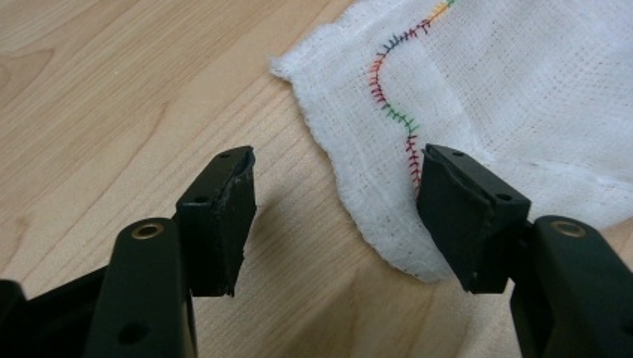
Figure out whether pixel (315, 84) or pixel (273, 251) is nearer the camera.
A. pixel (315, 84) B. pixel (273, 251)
B
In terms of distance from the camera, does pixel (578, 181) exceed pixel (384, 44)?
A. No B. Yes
A
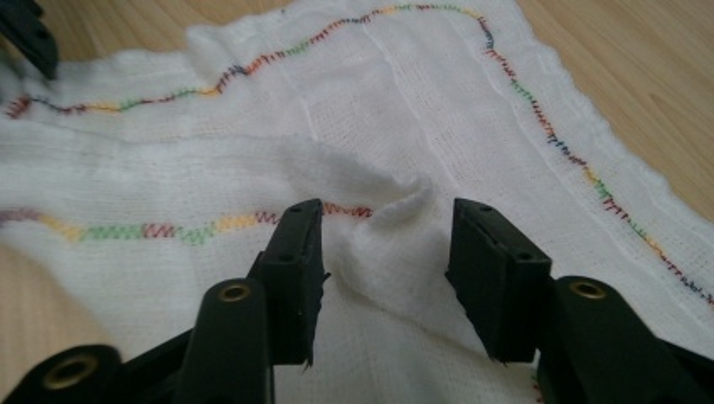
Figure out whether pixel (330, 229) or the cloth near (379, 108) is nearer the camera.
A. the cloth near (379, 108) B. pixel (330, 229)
B
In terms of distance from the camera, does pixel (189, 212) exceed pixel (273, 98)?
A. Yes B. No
B
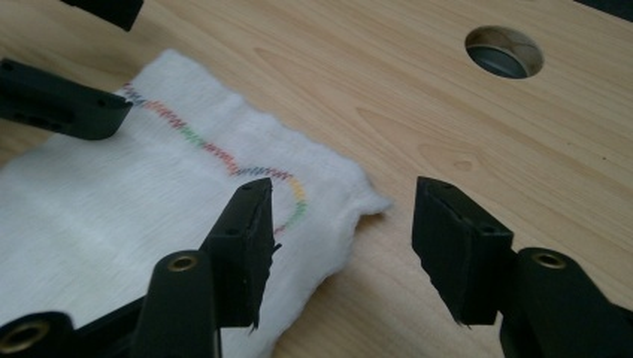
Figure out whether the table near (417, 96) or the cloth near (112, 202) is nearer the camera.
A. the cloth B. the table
A
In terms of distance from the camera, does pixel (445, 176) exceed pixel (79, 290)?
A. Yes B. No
A
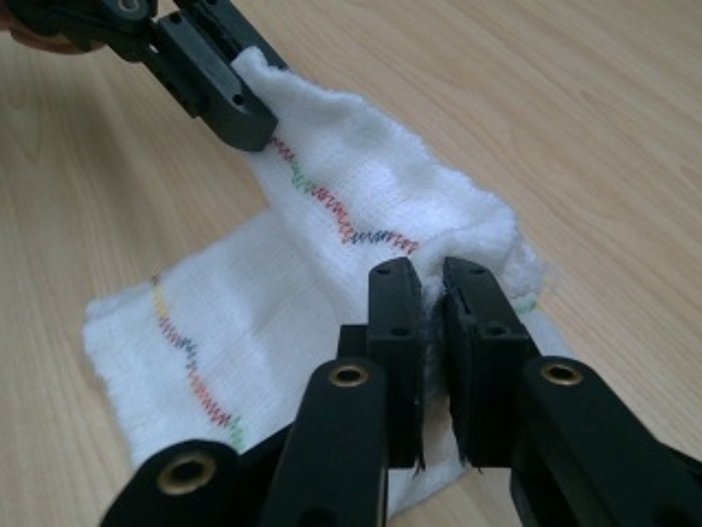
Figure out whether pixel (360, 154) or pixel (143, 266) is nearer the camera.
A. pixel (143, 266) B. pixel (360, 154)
B
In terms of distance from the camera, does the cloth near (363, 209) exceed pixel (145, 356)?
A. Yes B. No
B
